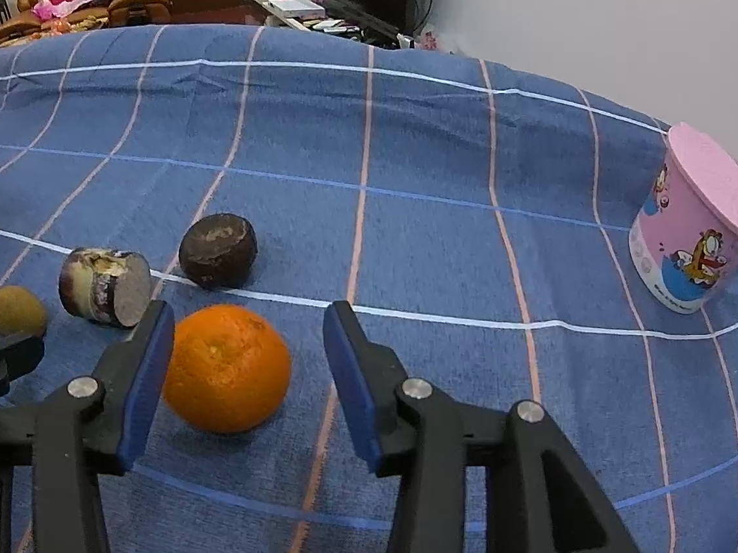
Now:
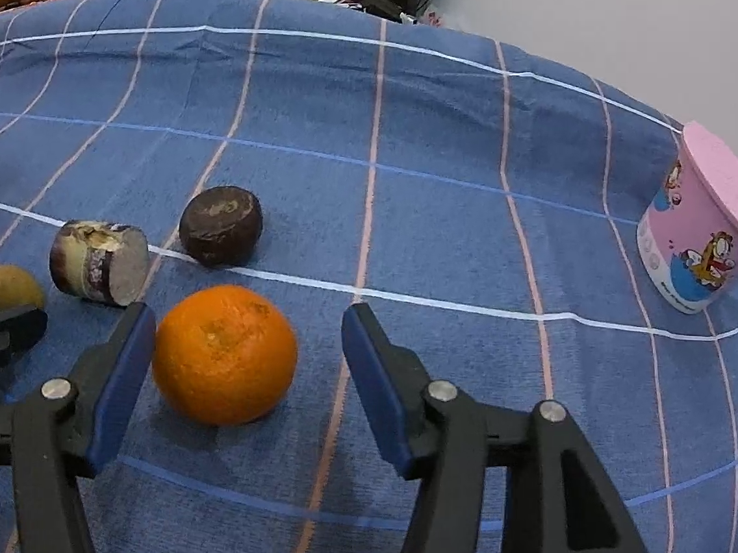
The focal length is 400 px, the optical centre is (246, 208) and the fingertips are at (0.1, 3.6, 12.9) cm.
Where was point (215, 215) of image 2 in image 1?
[212, 240]
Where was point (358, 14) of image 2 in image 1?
[347, 42]
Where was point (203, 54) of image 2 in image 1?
[199, 87]
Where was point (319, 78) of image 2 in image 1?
[310, 106]
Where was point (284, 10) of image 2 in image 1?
[276, 41]
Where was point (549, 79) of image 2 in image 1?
[535, 94]
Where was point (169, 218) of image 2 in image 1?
[171, 244]
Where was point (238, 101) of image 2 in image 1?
[234, 132]
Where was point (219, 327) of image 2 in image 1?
[221, 341]
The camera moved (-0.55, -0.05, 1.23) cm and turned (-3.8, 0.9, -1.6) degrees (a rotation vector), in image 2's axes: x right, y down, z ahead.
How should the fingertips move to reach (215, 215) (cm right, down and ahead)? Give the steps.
In image 1: (212, 240)
Lens distortion: small
Without the rotation = (212, 240) rotated by (3.8, -0.9, 1.6) degrees = (205, 212)
Shift in x = 205 - 215 = -10 px
Pixels from centre = 205 - 246 = -41 px
Depth = (focal length * move right - pixels from centre * move ahead) / shift = (400 * (-0.55) - (-41) * 1.23) / (-10) = (-220 - (-50.43)) / (-10) = -169.57 / (-10) = 17.0 cm
Right of the camera = (x - centre x) * depth / focal length = (215 - 246) * 17.0 / 400 = -1.3 cm
Down from the camera = (y - centre y) * depth / focal length = (215 - 208) * 17.0 / 400 = 0.3 cm
From the fingertips = (right, down, depth) - fingertips = (-1.3, 0.3, 17.0) - (0.1, 3.6, 12.9) = (-1.4, -3.3, 4.1) cm
Would closing now pinch that exact spot? no
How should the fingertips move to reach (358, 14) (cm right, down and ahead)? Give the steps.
In image 1: (347, 42)
Lens distortion: too large to triangulate
Estimated depth ≈ 25.4 cm
Right of the camera ≈ 8.0 cm
Down from the camera ≈ -13.9 cm
From the fingertips = (right, down, depth) - fingertips = (8.0, -13.9, 25.4) - (0.1, 3.6, 12.9) = (7.9, -17.5, 12.5) cm
Would closing now pinch that exact spot? no
